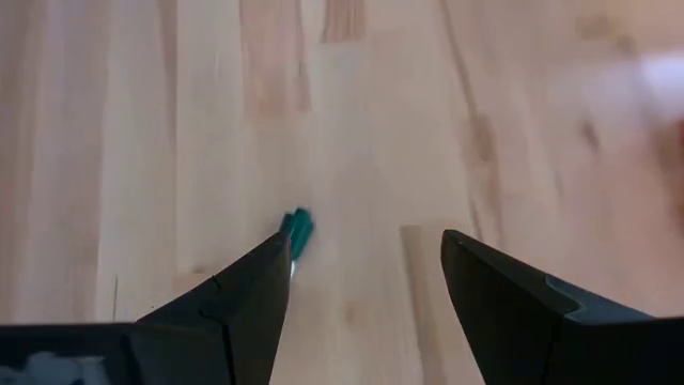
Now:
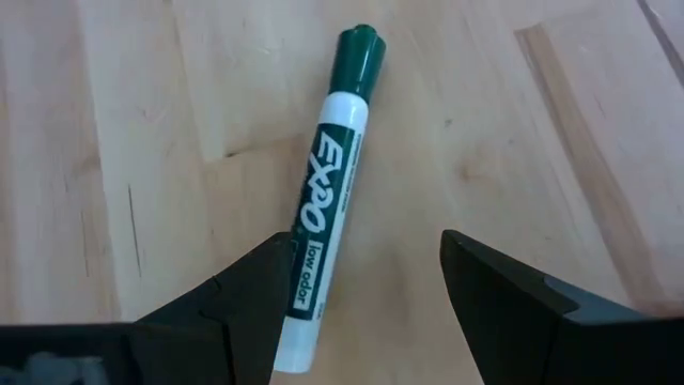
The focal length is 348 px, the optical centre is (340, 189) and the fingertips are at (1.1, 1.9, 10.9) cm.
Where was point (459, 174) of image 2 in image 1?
[345, 314]
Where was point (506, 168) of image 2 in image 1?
[375, 317]
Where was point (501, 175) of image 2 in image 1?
[372, 322]
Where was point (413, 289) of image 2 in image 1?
out of view
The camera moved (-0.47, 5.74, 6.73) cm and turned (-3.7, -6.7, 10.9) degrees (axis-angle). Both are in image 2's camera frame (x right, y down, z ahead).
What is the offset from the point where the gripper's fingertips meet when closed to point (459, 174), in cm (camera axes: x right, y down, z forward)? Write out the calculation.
Match in image 1: (345, 314)
Lens distortion: small
Corrected for the turn = (345, 314) rotated by (3.7, 6.7, -10.9) degrees = (407, 284)
Parallax in y = 284 − 174 = 110 px
Pixels from centre = 284 − 189 = 95 px
Depth = (focal length × move down − pixels from centre × move ahead) / parallax = (348 × 5.74 − 95 × 6.73) / 110 = (1997.52 − 639.35) / 110 = 1358.17 / 110 = 12.3 cm
Right of the camera = (x − centre x) × depth / focal length = (459 − 340) × 12.3 / 348 = 4.2 cm
Down from the camera = (y − centre y) × depth / focal length = (174 − 189) × 12.3 / 348 = -0.5 cm
From the fingertips = (right, down, depth) − fingertips = (4.2, -0.5, 12.3) − (1.1, 1.9, 10.9) = (3.1, -2.4, 1.4) cm
Between the fingers? no
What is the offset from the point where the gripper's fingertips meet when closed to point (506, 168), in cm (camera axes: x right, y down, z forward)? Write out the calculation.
Match in image 1: (375, 317)
Lens distortion: small
Corrected for the turn = (375, 317) rotated by (3.7, 6.7, -10.9) degrees = (437, 282)
Parallax in y = 282 − 168 = 114 px
Pixels from centre = 282 − 189 = 93 px
Depth = (focal length × move down − pixels from centre × move ahead) / parallax = (348 × 5.74 − 93 × 6.73) / 114 = (1997.52 − 625.89) / 114 = 1371.63 / 114 = 12.0 cm
Right of the camera = (x − centre x) × depth / focal length = (506 − 340) × 12.0 / 348 = 5.7 cm
Down from the camera = (y − centre y) × depth / focal length = (168 − 189) × 12.0 / 348 = -0.7 cm
From the fingertips = (right, down, depth) − fingertips = (5.7, -0.7, 12.0) − (1.1, 1.9, 10.9) = (4.6, -2.6, 1.1) cm
Between the fingers? no
